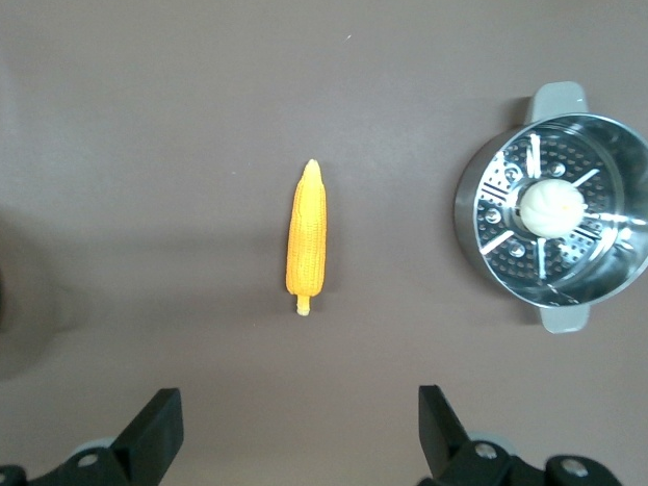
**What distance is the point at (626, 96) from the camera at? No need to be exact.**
21in

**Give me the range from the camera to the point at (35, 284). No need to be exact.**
23in

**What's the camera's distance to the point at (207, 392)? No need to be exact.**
24in

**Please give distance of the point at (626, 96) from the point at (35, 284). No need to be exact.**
34in

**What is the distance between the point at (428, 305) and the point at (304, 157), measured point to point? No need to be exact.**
11in

